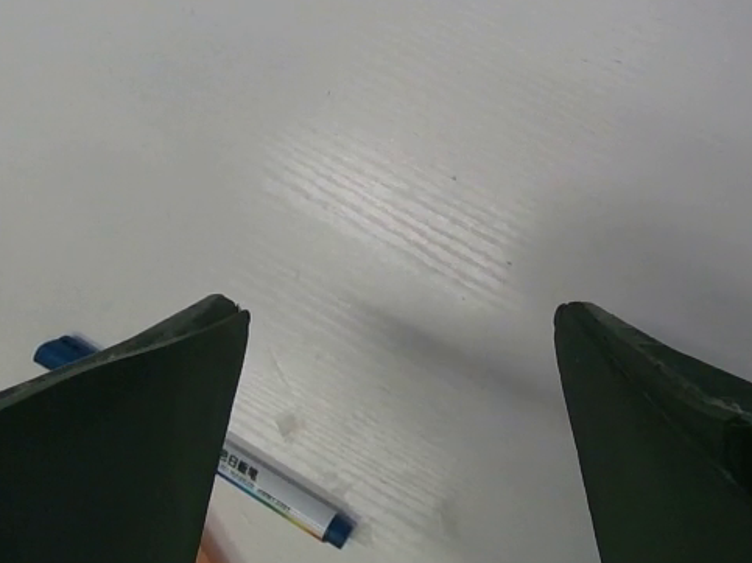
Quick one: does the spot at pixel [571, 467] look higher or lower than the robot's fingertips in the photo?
Lower.
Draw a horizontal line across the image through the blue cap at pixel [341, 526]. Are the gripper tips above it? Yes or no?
Yes.
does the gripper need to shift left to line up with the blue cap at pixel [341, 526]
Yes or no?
Yes.
